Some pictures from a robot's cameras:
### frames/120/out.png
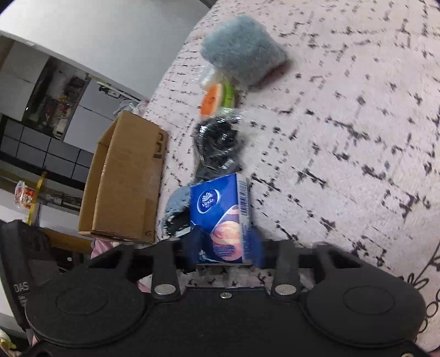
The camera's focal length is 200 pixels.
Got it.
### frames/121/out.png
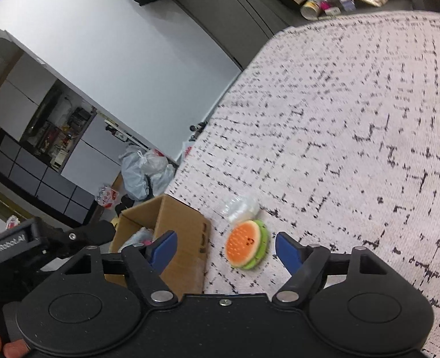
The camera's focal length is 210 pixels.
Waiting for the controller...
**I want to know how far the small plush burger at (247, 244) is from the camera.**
22.7cm

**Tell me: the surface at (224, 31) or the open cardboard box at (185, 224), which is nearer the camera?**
the open cardboard box at (185, 224)

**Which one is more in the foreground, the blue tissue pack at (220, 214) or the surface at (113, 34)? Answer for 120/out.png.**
the blue tissue pack at (220, 214)

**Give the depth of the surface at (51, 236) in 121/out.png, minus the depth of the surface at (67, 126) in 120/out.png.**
-171.9cm

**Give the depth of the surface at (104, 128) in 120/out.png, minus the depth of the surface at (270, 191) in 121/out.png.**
184.8cm

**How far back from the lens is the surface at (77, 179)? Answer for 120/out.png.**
248.7cm

